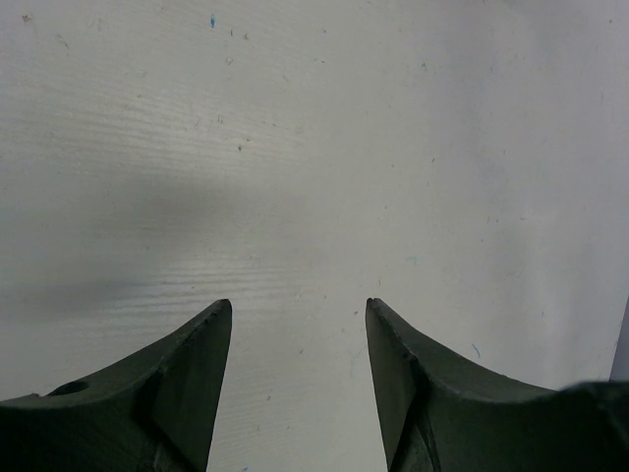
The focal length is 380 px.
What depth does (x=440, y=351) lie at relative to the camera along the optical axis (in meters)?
0.09

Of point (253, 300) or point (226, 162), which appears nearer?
point (226, 162)

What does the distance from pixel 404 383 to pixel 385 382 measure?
23 mm

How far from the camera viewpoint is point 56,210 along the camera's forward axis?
0.17 m

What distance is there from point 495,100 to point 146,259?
0.31 meters

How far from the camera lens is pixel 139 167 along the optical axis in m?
0.18

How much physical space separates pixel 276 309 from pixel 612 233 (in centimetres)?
55.2

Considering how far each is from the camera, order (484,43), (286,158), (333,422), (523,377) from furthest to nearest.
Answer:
(523,377), (484,43), (333,422), (286,158)

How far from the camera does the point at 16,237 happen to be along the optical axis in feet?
0.53

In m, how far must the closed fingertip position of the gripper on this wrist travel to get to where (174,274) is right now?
0.09

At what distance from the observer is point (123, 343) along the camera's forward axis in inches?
7.59

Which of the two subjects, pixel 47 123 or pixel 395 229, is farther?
pixel 395 229

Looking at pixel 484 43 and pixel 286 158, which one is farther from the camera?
pixel 484 43

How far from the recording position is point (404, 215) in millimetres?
294

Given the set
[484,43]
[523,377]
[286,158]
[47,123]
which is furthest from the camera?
[523,377]

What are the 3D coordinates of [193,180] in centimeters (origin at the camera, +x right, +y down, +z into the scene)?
(-6.7, -3.1, 19.9)

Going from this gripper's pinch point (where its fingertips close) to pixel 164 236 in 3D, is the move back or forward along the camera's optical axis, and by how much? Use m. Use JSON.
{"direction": "forward", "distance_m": 0.047}

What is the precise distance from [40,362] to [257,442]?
5.52 inches

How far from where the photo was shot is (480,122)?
1.078 ft

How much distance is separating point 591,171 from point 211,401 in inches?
20.96

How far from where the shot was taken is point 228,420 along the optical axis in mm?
237

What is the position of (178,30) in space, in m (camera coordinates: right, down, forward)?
(-0.069, -0.100, 0.183)

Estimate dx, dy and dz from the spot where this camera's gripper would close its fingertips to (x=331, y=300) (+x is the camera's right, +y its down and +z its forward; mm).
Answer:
(16, 18, 119)

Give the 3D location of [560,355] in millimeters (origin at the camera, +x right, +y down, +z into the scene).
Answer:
(329, 159, 520)

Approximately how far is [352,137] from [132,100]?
0.436ft

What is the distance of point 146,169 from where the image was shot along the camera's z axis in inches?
7.30

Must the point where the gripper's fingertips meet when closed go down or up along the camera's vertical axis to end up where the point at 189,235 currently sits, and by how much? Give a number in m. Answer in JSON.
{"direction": "up", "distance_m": 0.026}
